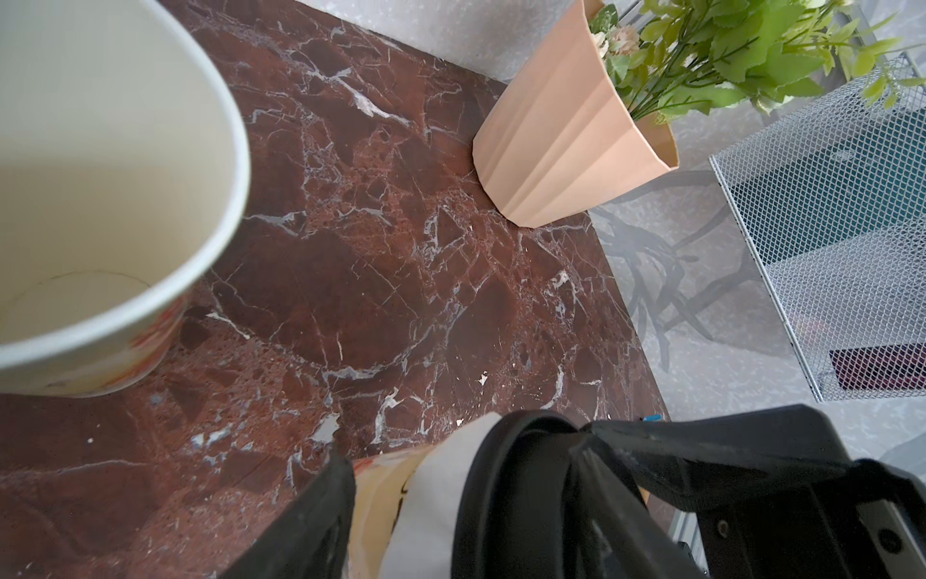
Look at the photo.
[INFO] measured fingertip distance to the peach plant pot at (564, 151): 32 cm
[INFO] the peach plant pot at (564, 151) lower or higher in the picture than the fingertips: higher
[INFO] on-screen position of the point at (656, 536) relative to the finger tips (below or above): below
